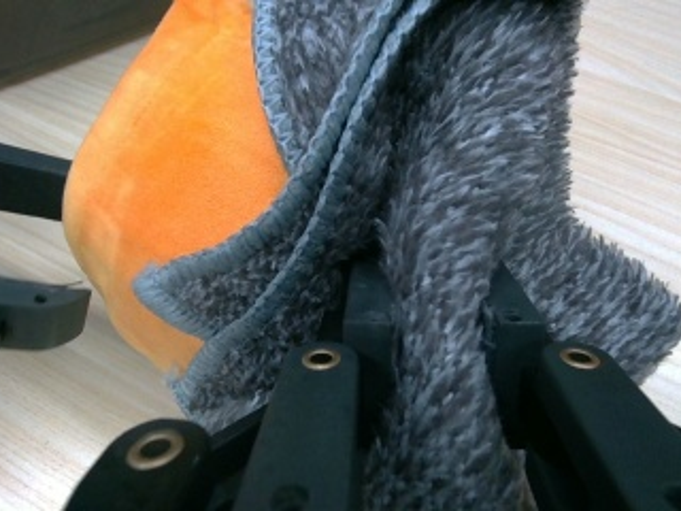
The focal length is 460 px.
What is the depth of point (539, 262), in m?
0.105
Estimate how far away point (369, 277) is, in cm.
8.7
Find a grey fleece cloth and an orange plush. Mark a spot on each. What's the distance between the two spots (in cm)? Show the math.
Grey fleece cloth: at (416, 90), depth ≈ 8.8 cm
Orange plush: at (177, 175), depth ≈ 9.6 cm
Difference in the image plane ≈ 5.1 cm
Depth difference = 9.6 - 8.8 = 0.8 cm
Distance = √(difference in the image plane² + depth difference²) = √(5.1² + 0.8²) = 5.2 cm
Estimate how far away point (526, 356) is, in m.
0.075
